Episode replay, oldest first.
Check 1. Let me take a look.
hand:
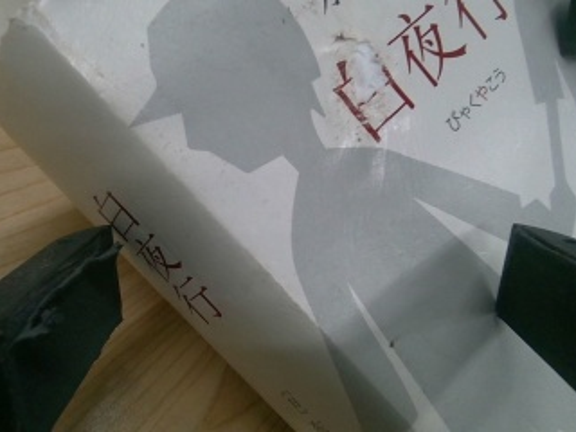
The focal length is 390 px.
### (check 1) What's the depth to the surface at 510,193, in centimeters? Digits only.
10.0

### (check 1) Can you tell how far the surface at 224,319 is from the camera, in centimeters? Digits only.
9.3

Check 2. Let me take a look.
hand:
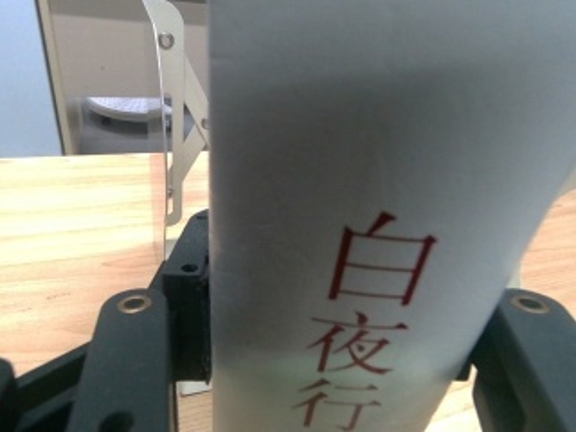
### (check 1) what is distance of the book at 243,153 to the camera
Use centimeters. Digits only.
7.4

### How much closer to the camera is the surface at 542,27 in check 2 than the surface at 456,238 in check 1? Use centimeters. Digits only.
5.0

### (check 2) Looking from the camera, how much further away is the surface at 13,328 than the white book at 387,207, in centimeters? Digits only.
16.5

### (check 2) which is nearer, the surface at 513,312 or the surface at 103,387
surface at 103,387

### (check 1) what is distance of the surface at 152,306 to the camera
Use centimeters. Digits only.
13.3

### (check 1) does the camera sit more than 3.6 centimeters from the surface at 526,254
Yes.

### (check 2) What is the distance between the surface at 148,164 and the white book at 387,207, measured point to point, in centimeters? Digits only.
38.6

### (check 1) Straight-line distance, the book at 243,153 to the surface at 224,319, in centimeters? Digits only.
4.2

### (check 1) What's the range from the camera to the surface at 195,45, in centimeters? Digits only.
7.3

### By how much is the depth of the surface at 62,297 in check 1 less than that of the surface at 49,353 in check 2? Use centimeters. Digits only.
14.3

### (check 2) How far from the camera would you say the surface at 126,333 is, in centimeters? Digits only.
6.2

